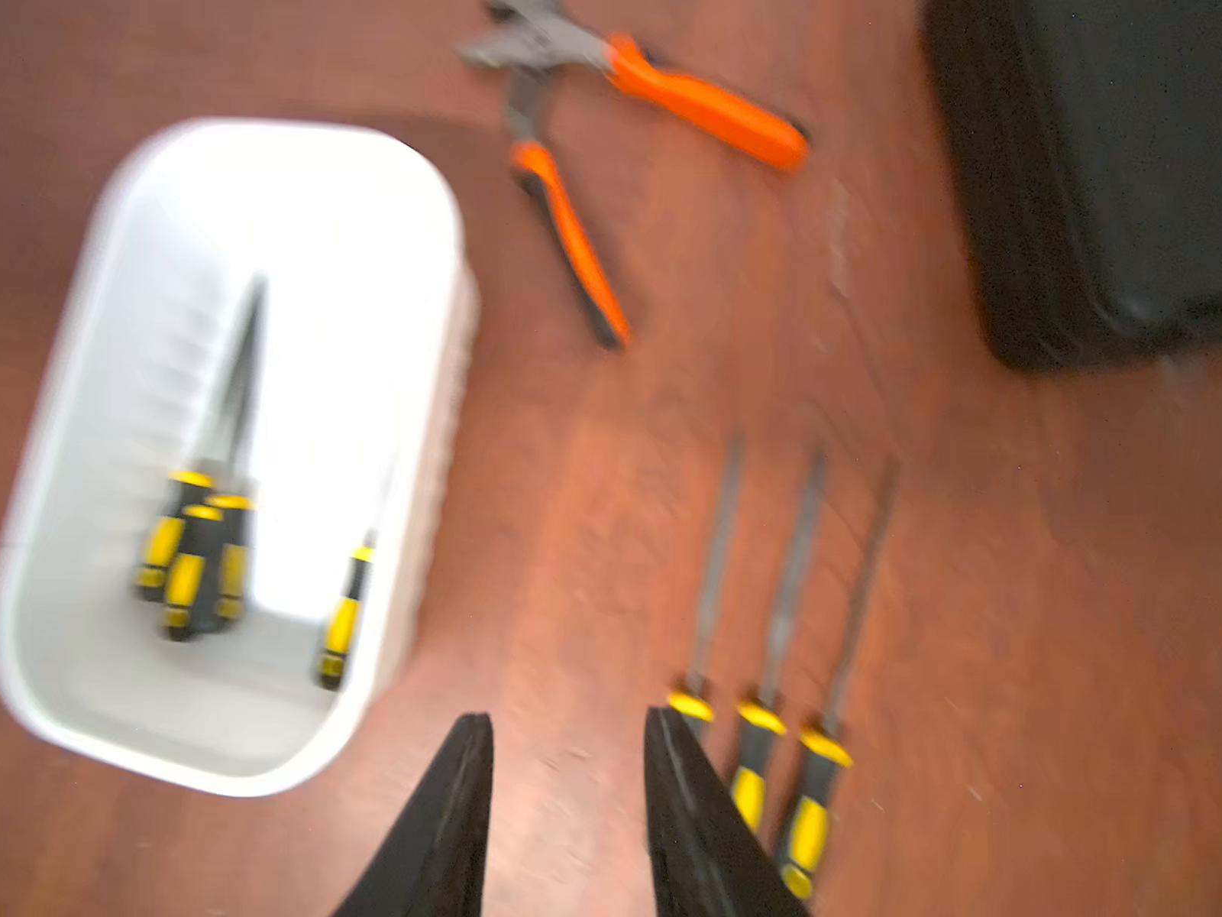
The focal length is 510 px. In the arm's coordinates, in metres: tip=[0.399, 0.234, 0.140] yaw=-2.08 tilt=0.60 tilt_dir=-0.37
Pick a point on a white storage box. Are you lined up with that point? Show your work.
White storage box: pixel (318, 208)
Going straight down, the gripper lands at: (610, 617)
Gap right in the picture ≈ -0.143 m
Gap up in the picture ≈ 0.181 m
Picture right, in the arm's axes = (cos(yaw), sin(yaw)) = (cos(-2.08), sin(-2.08)) = (-0.487, -0.873)
Picture up, in the arm's axes = (-sin(yaw), cos(yaw)) = (0.873, -0.487)
Move = gap right × picture right + gap up × picture up = -0.143 × (-0.487, -0.873) + 0.181 × (0.873, -0.487) = (0.228, 0.037) m
Goal = tip + move = (0.399, 0.234) + (0.228, 0.037) = (0.627, 0.271) m
Length of the move = √(0.228² + 0.037²) = 0.231 m
Lined up (within 0.02 m)? 0.231 ≥ 0.02, so no
